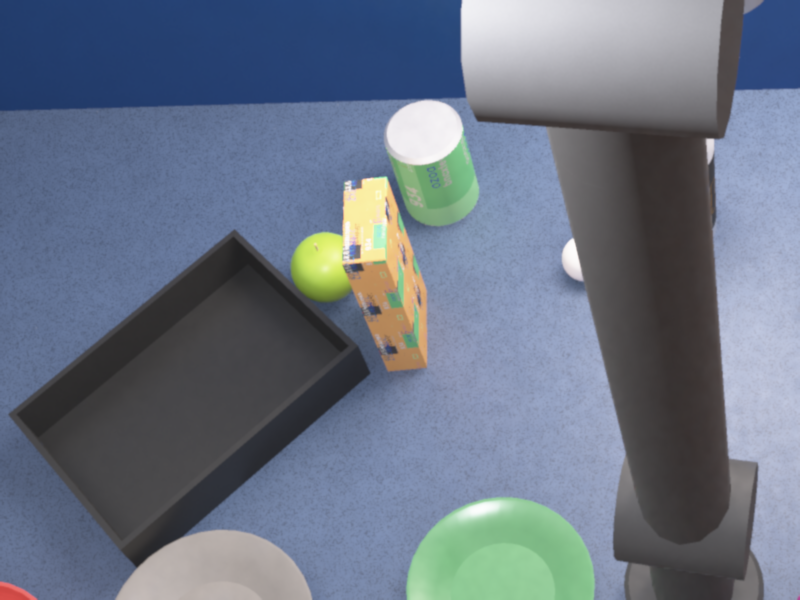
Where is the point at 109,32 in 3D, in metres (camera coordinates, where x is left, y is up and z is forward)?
(0.294, 0.271, 1.505)

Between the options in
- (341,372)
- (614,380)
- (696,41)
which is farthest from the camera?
(341,372)

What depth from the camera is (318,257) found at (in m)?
1.38

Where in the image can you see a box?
(384,273)

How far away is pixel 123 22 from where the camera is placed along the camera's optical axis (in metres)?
1.49

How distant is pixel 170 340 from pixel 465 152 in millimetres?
338

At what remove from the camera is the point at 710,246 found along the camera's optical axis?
0.69m

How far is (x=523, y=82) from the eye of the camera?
0.53m

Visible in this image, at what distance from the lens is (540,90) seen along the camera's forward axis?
0.53 metres

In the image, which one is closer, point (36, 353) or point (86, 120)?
point (36, 353)

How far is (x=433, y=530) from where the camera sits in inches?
49.66

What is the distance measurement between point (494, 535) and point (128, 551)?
0.32 meters

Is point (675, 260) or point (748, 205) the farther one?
point (748, 205)

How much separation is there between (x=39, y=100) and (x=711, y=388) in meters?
1.02

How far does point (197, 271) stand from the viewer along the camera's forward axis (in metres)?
1.42

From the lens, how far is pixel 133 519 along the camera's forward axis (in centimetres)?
134.6

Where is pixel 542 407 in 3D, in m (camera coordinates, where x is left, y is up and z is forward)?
(-0.127, -0.096, 1.326)

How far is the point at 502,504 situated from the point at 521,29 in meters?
0.79
